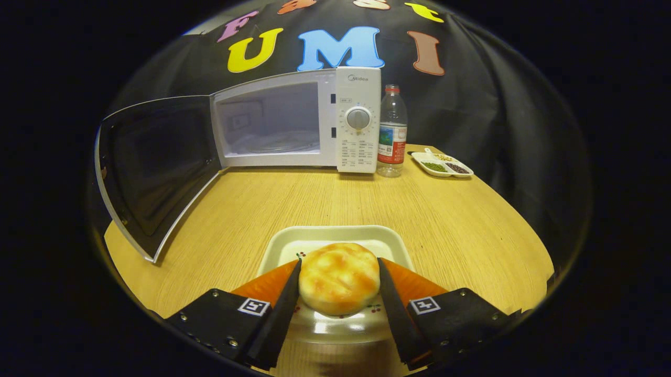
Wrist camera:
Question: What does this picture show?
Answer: A gripper reaches around a round golden bun on a pale tray, with an open white microwave, a plastic bottle and a small divided dish behind it on a wooden table.

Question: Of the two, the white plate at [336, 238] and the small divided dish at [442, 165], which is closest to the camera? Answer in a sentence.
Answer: I'd say the white plate.

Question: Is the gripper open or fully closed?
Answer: Open, around an object.

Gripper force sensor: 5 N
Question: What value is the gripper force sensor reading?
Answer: 5 N

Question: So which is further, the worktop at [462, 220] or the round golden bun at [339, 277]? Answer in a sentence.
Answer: I think the worktop.

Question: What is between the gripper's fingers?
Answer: A round golden bun.

